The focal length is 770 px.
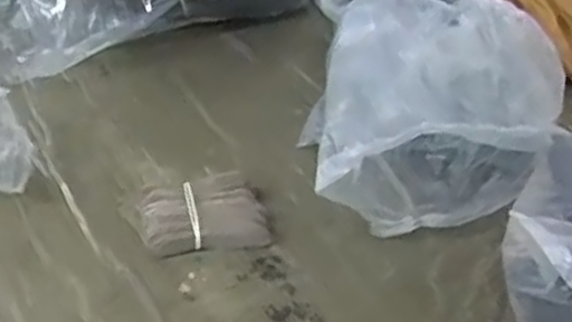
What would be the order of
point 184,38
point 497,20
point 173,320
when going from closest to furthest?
point 173,320 < point 497,20 < point 184,38

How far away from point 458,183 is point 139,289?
26.5cm

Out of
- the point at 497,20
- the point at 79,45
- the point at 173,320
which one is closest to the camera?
the point at 173,320

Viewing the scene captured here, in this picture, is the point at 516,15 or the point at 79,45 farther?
the point at 79,45

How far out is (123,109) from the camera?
0.69m

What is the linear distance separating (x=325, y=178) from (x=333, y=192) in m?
0.02

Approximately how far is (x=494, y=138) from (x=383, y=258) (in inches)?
4.80

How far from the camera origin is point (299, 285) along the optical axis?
0.56 meters

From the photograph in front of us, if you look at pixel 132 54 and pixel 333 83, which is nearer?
pixel 333 83

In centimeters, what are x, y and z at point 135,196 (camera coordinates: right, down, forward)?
(-11.8, 2.8, 60.1)

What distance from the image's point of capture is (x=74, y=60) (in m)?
0.70

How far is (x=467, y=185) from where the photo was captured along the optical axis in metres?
0.62

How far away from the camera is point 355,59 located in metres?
0.56

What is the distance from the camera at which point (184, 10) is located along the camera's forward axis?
750 millimetres

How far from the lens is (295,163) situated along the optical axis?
0.64m

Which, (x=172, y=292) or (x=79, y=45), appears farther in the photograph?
(x=79, y=45)

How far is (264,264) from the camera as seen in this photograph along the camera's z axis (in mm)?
569

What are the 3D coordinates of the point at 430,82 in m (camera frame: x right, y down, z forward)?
(0.109, -0.059, 0.575)

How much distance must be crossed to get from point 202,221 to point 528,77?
0.29 m

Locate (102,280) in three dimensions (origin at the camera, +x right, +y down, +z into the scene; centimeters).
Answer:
(-13.0, 8.4, 54.3)

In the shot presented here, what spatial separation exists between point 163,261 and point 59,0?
0.25 meters

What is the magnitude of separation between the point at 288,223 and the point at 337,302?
79 millimetres

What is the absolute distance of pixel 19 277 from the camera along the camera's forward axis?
1.779ft
